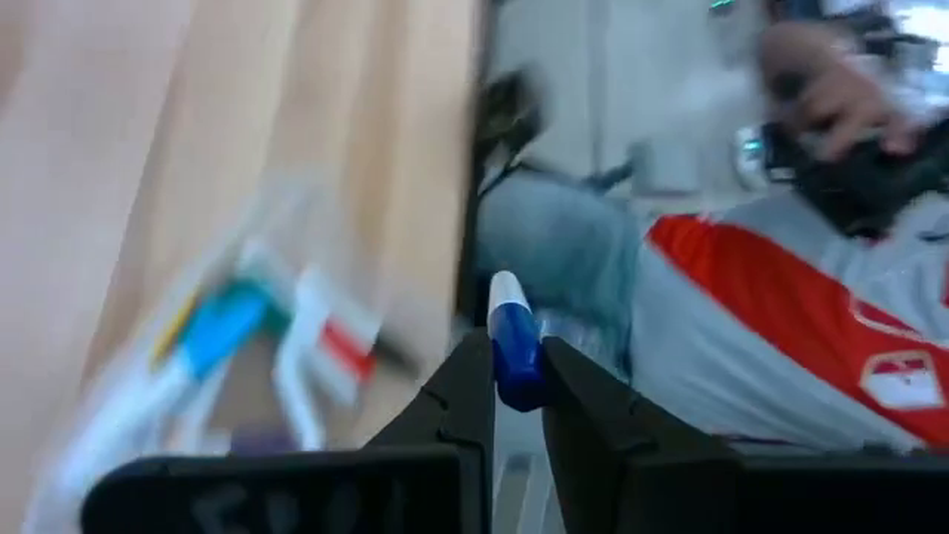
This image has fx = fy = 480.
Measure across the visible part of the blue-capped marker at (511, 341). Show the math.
Physical size ≈ 1.1 cm
Edges: (492, 344), (539, 337)
Size in the image = √((539 − 492)² + (344 − 337)²) = 48 px
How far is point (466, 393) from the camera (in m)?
0.076
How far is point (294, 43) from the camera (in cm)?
26.0
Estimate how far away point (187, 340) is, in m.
0.187
